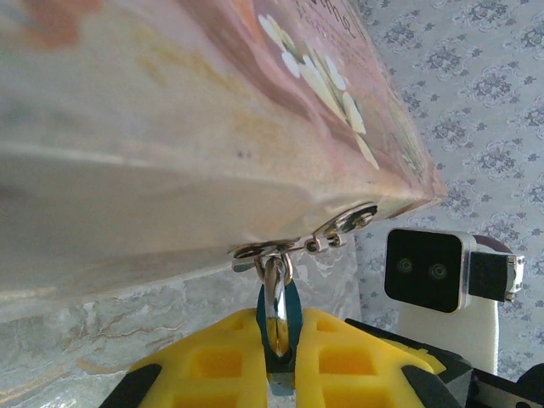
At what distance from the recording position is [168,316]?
8.26 inches

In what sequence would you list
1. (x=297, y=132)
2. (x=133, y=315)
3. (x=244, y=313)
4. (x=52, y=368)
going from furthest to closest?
(x=133, y=315), (x=52, y=368), (x=244, y=313), (x=297, y=132)

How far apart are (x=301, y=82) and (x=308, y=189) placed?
0.089 feet

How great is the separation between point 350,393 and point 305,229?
0.03 m

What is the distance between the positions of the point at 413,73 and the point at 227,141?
58.5 centimetres

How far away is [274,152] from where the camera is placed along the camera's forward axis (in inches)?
2.26

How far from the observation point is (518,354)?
0.51 meters

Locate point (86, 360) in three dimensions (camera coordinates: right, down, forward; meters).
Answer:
(-0.090, 0.077, 0.162)

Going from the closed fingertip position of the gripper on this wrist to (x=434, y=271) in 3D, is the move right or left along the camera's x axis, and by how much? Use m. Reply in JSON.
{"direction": "right", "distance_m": 0.079}

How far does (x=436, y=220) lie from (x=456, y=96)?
0.653 ft

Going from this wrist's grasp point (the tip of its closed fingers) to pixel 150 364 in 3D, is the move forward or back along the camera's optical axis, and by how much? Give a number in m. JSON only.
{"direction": "back", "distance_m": 0.029}

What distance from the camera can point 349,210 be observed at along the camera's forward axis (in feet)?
0.27

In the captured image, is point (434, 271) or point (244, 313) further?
point (434, 271)

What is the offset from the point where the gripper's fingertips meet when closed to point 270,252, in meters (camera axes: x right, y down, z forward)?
(-0.002, -0.023, -0.015)

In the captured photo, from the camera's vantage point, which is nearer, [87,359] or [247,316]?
[247,316]

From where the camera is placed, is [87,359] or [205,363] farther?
[87,359]

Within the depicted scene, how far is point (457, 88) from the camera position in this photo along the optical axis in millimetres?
517

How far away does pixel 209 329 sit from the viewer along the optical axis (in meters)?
0.08

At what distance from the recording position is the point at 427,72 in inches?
21.01

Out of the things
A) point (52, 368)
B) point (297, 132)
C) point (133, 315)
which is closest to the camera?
point (297, 132)

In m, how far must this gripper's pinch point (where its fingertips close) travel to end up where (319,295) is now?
0.36

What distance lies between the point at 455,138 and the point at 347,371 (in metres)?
0.55

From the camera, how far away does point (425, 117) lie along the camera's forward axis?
542mm

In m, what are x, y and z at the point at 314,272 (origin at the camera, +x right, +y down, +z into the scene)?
(0.057, 0.087, 0.426)

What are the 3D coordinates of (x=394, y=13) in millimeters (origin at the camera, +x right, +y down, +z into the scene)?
(206, -315, 545)

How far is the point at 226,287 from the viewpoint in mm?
264

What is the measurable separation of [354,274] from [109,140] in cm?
57.9
